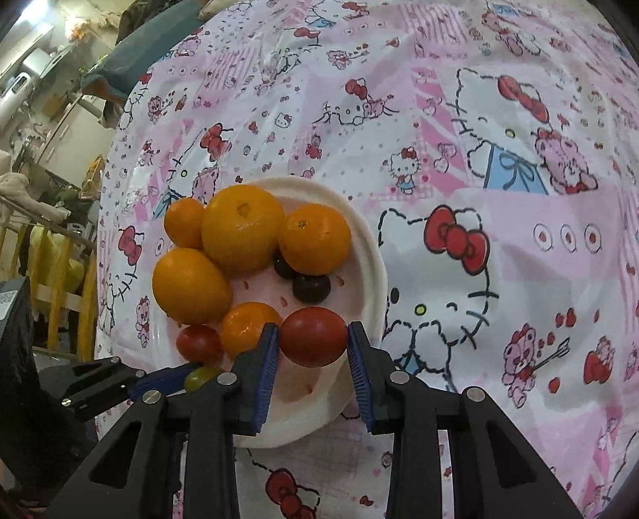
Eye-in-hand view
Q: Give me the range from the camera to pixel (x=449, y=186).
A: 148mm
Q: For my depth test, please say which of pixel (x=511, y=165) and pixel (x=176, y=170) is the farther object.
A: pixel (x=176, y=170)
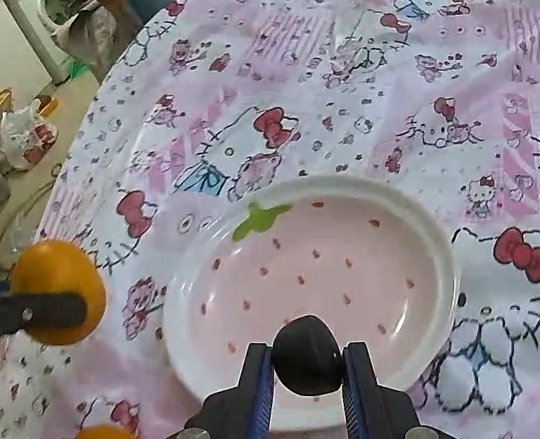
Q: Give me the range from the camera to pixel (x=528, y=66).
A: 369mm
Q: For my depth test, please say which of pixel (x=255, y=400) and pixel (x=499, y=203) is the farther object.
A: pixel (x=499, y=203)
